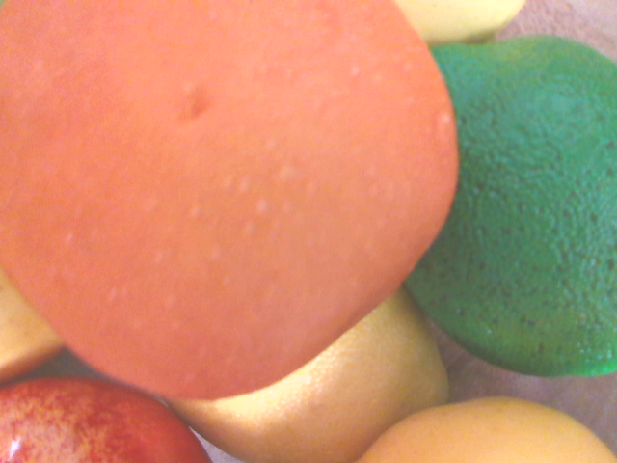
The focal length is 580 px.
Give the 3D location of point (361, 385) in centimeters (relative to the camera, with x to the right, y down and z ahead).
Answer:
(1.0, 3.1, 11.3)

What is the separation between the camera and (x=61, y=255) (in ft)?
0.269

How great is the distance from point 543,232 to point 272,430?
6.2 cm

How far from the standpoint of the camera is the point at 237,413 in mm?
115

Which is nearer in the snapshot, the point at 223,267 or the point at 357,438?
the point at 223,267

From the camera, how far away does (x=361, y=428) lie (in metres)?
0.113

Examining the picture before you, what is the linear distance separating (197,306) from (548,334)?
0.062 m

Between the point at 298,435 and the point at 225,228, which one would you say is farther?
the point at 298,435

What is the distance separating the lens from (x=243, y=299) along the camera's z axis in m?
0.079

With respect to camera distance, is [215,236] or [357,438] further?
[357,438]

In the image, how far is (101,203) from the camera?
7.8 cm

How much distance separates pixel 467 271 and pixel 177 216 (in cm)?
5.2

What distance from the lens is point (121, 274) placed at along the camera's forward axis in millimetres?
79

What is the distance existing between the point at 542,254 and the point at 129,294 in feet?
0.215

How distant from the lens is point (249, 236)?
77mm

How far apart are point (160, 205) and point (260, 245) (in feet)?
0.046

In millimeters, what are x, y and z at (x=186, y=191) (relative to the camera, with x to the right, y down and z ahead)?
(-16, -5, 77)

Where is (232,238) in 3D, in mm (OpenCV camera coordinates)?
(-10, 2, 77)

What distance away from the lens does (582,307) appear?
0.099 m

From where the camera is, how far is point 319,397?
113 millimetres

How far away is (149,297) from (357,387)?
50mm
